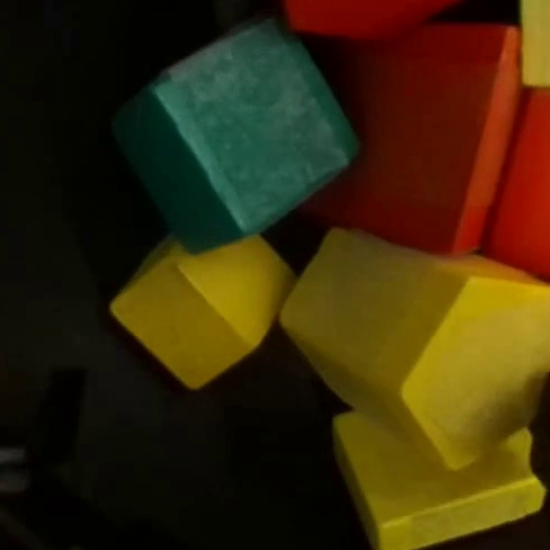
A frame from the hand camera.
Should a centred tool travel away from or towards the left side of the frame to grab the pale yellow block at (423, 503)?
away from
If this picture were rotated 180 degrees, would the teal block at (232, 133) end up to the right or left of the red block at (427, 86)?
right
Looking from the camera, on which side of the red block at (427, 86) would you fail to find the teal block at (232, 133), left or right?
right
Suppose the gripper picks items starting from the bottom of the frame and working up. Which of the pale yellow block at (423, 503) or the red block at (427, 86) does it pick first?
the pale yellow block
